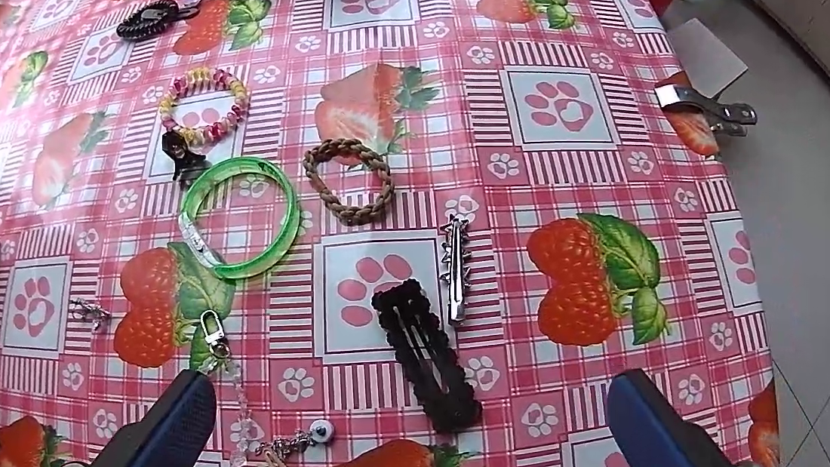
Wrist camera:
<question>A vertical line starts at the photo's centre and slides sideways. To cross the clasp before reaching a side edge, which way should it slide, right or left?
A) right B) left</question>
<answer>B</answer>
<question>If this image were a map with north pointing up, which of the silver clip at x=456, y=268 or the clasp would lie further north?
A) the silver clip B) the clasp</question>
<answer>A</answer>
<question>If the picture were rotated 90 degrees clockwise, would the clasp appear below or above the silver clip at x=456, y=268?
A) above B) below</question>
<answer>A</answer>
